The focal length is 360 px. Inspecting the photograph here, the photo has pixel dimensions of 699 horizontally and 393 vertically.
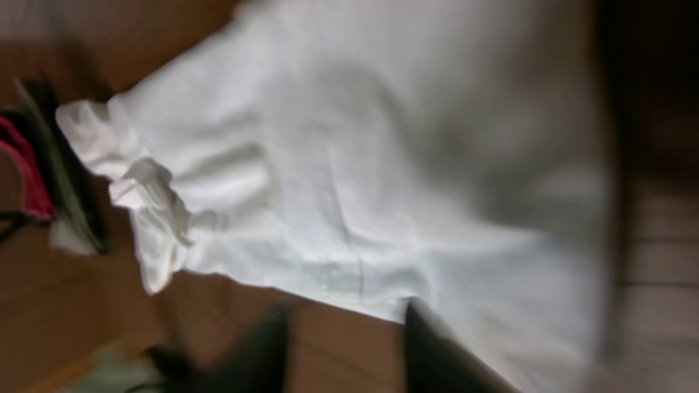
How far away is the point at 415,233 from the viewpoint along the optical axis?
148 millimetres

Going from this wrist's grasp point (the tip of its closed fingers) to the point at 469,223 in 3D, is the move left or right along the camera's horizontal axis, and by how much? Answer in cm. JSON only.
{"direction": "right", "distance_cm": 4.6}

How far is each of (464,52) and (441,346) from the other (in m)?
0.094

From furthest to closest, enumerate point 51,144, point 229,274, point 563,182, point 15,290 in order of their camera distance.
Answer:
point 15,290
point 51,144
point 229,274
point 563,182

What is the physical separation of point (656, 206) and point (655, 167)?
0.011m

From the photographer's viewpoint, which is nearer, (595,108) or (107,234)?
(595,108)

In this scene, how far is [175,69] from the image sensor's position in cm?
24.8

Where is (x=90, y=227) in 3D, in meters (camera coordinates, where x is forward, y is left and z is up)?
(0.618, 0.451, -0.057)

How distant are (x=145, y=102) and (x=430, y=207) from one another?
0.851ft

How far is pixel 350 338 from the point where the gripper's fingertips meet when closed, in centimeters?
14.1

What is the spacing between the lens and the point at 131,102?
298 millimetres

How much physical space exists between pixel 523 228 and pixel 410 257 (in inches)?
2.06

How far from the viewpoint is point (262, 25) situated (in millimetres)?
179

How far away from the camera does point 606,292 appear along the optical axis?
0.112m

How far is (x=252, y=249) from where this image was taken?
0.825ft

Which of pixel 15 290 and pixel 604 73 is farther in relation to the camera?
pixel 15 290

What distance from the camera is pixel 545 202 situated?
0.114 meters

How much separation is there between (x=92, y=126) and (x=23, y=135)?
0.333 meters

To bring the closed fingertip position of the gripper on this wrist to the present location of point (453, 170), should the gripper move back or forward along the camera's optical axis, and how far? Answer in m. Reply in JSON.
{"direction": "forward", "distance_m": 0.035}

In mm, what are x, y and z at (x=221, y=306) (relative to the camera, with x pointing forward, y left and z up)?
(367, 130, -116)

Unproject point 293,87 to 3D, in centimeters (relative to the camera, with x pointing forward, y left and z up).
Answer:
(17.4, 2.6, 5.3)

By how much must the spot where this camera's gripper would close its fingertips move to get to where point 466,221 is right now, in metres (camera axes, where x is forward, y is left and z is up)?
(0.037, -0.045, 0.025)

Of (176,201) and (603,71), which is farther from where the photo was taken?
(176,201)

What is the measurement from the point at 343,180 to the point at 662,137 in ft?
0.356

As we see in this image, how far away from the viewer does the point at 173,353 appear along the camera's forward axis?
23.74 inches

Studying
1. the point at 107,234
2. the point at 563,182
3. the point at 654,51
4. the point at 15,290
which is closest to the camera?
the point at 654,51

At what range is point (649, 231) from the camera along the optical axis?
0.332ft
